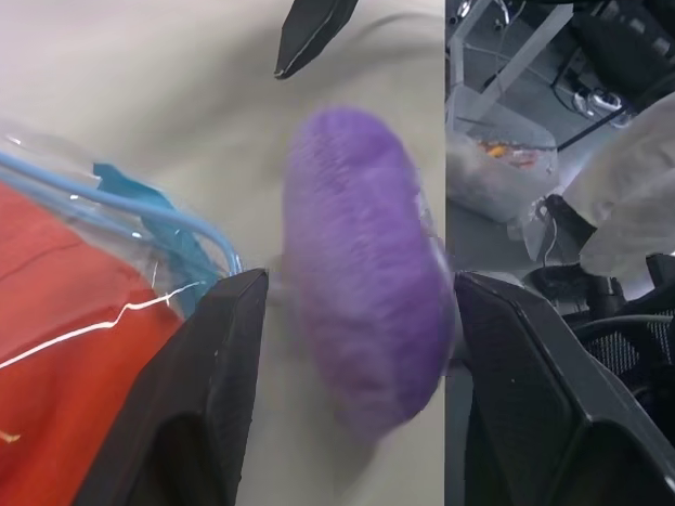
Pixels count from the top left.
1. What's the 3D distance the spot at pixel (359, 316) to the spot at pixel (492, 437)? I need it in cm. Format: JSON
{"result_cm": 3.5}
2. Estimate the distance from the camera to the plush at (367, 310). I need it in cm. Format: JSON
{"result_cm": 9.3}
3. Checking: how far is the spot at pixel (359, 316) from my camera right now? I need it in cm. Format: JSON
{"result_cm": 9.4}
4. Camera distance of the spot at pixel (351, 177)? I need it in cm. Format: JSON
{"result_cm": 10.8}
5. camera to the spot at pixel (433, 333) distance pls
I need it in cm. Format: JSON
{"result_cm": 9.6}
6. From the camera's point of view, which is nearer: the spot at pixel (406, 77) or the spot at pixel (381, 225)? Format: JSON
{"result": "spot at pixel (381, 225)"}
